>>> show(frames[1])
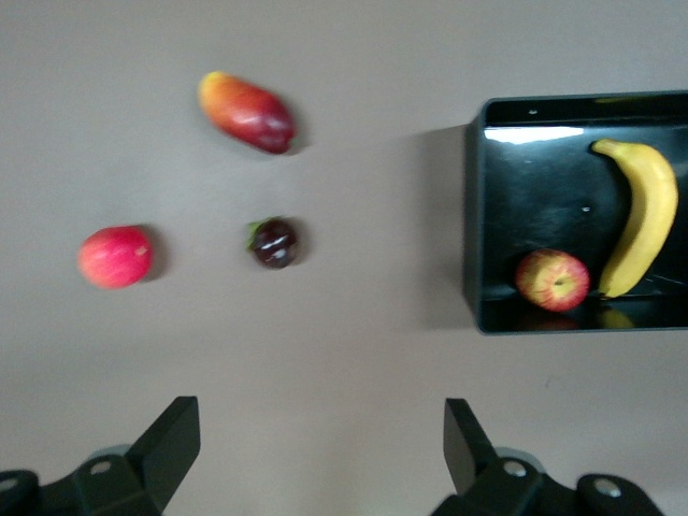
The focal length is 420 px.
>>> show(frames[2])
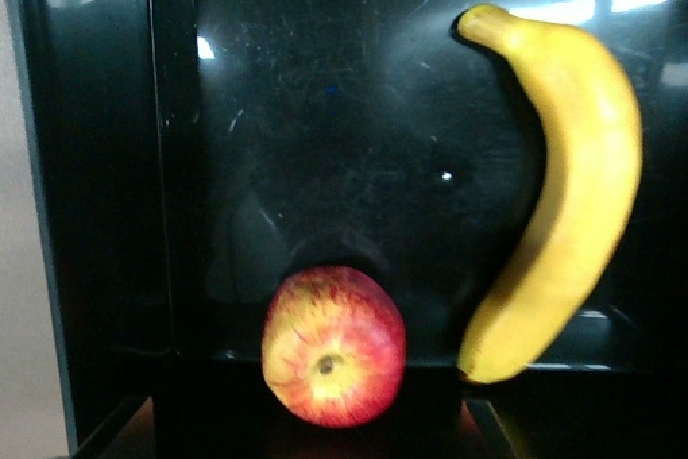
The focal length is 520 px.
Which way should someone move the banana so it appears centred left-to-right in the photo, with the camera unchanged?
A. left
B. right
A. left
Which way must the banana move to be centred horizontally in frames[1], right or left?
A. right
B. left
B. left
